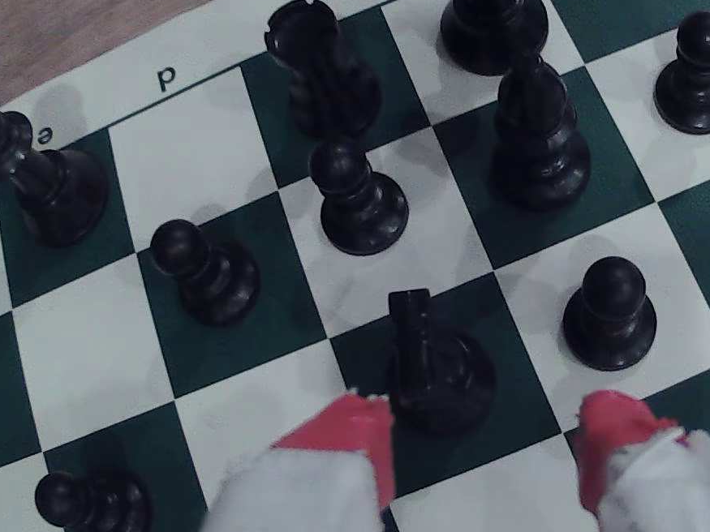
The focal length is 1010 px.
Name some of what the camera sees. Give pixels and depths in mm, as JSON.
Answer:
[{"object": "knight", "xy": [433, 366], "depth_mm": 184}]

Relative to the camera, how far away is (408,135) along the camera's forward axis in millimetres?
222

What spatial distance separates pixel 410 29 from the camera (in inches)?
9.15

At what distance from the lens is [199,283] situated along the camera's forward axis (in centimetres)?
20.8

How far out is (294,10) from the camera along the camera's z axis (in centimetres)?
20.1

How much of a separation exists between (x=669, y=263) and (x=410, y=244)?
0.054 metres

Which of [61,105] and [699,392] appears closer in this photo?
[699,392]

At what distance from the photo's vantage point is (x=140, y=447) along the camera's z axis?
0.696 feet

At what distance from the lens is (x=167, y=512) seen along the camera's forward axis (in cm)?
20.6

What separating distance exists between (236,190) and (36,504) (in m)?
0.087

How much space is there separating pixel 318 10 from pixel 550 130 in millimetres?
54

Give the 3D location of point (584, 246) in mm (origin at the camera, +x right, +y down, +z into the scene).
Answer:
(47, -4, 204)

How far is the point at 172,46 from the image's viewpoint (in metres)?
0.247

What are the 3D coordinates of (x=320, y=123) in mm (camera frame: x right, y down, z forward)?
(-8, -32, 222)

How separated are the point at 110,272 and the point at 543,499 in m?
0.111

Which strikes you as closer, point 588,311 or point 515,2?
point 588,311

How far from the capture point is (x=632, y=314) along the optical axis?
0.172 m

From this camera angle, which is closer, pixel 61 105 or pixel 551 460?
pixel 551 460
